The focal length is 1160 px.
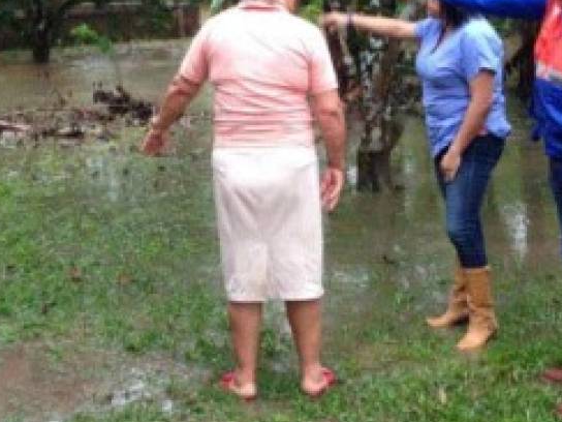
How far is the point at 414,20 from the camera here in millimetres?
8338

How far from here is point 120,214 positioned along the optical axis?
8.72 meters

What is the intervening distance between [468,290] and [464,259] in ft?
0.53

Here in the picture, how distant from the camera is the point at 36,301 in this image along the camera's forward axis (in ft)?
21.4

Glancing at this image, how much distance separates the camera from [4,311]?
6.36 m

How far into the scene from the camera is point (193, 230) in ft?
26.8

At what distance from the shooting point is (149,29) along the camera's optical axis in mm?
26628

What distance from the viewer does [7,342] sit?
232 inches

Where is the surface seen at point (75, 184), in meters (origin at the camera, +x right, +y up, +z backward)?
(-1.79, 0.23, -10.03)

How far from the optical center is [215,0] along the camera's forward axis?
12309 millimetres

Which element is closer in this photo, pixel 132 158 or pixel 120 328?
pixel 120 328

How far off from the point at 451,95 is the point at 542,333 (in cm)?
123

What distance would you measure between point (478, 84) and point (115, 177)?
224 inches

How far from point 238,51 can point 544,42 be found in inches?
46.7

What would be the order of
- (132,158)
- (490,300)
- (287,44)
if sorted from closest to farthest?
(287,44) → (490,300) → (132,158)

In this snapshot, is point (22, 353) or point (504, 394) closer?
point (504, 394)

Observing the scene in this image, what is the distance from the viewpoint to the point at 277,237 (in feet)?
15.6

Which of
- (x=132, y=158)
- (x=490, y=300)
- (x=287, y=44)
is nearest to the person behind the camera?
(x=287, y=44)

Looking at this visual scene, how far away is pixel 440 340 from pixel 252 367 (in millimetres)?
1093

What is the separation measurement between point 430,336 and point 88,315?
1.83 metres

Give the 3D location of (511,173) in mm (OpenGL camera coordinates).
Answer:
(1936, 324, -9988)

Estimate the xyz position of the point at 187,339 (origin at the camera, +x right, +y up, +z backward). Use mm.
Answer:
(-467, -638, -5800)

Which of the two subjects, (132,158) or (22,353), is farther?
(132,158)
